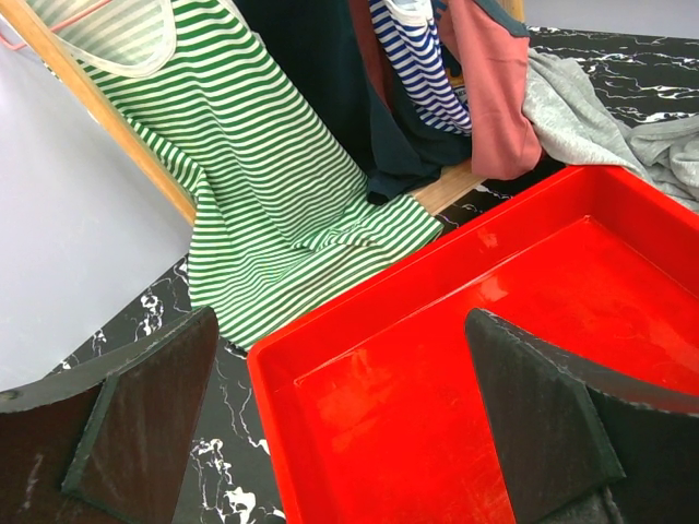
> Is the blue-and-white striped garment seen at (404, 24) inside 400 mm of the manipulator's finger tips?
Yes
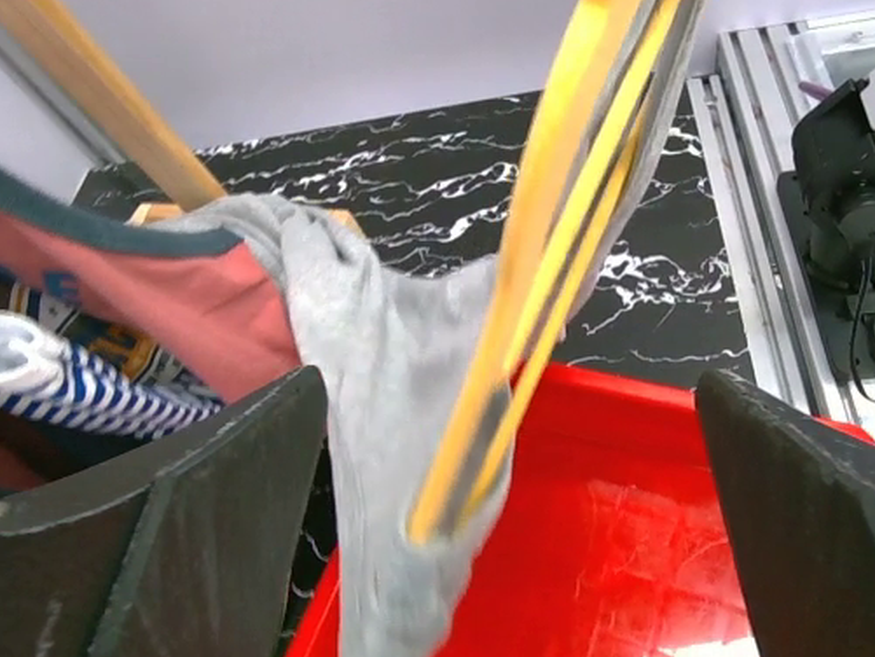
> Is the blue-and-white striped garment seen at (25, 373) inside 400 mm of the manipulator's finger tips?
Yes
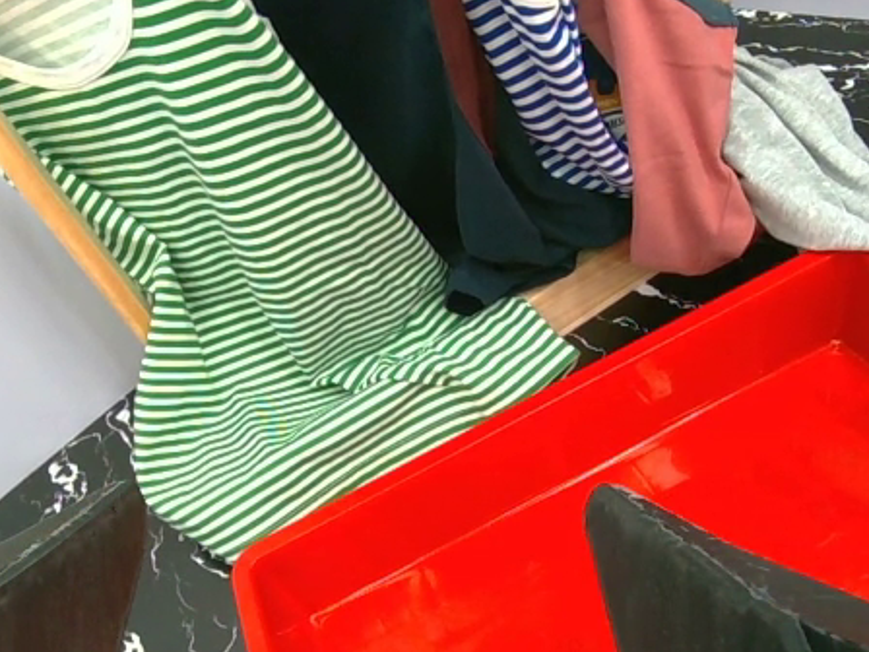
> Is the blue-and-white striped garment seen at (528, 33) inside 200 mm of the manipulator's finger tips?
No
